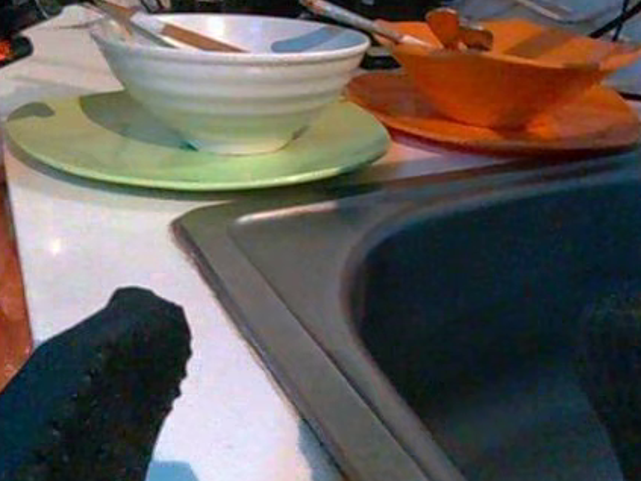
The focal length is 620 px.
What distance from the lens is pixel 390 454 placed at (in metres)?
0.168

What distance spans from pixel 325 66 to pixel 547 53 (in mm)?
265

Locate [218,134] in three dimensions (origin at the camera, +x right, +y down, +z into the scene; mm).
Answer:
(-59, -62, 360)

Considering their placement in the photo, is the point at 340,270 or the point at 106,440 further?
the point at 340,270

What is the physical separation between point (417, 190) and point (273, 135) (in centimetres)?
9.2

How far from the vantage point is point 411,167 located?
38.1cm

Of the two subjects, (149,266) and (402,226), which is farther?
(402,226)

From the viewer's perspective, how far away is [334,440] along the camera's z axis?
0.172m

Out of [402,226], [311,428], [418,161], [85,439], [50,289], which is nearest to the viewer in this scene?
[85,439]

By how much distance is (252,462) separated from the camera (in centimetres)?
16.8

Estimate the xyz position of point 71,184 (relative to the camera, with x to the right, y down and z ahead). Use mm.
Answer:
(-136, -30, 339)

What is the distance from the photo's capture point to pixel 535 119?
0.446 metres

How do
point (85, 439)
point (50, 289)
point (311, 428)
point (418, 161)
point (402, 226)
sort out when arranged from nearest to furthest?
point (85, 439), point (311, 428), point (50, 289), point (402, 226), point (418, 161)

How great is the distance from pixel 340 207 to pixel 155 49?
0.123 m

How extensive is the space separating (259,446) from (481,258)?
0.221 metres

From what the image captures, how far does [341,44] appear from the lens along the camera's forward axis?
409 mm

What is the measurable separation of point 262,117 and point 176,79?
0.168 ft

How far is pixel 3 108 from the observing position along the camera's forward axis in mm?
494

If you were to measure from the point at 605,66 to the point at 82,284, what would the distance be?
34.9 centimetres

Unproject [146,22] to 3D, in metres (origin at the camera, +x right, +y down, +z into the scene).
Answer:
(-0.110, -0.138, 0.395)

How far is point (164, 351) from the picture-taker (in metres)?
0.093

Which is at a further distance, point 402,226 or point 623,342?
point 402,226

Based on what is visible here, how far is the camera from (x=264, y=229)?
29.5cm
